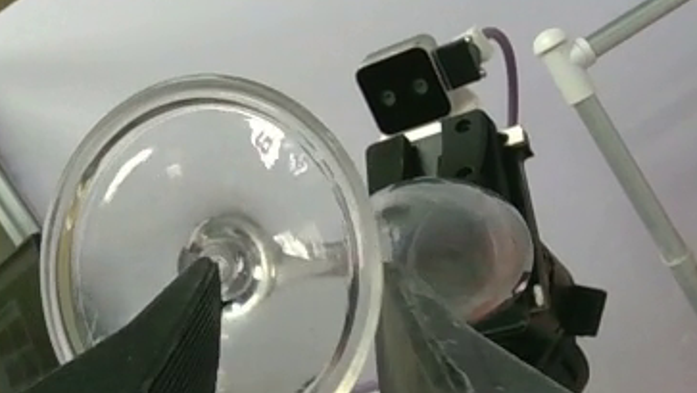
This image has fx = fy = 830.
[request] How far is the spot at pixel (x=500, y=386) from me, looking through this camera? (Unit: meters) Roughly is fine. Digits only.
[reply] 0.09
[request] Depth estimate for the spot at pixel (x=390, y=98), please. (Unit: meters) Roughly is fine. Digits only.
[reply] 0.43
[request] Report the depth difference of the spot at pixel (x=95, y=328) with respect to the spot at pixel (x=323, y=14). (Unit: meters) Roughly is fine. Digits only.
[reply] -0.73
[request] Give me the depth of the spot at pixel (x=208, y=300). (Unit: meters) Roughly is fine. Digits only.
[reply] 0.13
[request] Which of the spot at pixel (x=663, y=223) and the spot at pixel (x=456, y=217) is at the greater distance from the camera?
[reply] spot at pixel (x=663, y=223)
